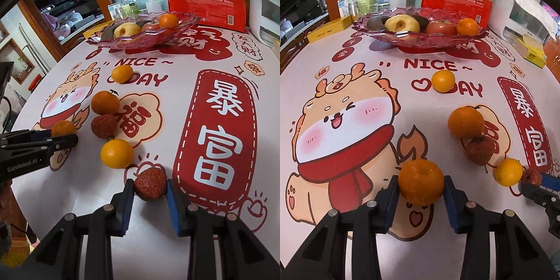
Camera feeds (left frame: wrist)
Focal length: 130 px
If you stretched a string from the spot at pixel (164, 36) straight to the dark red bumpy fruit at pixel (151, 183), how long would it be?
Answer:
Around 9.4 inches, point to point.
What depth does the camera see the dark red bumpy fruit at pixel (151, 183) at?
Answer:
Looks like 4.1 inches.
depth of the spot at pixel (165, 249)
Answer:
Roughly 3.7 inches from the viewpoint.
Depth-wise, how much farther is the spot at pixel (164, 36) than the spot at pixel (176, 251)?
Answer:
Just about 3.5 inches.
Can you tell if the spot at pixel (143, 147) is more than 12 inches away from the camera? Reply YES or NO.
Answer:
NO
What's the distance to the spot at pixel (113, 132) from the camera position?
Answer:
Around 6.7 inches.
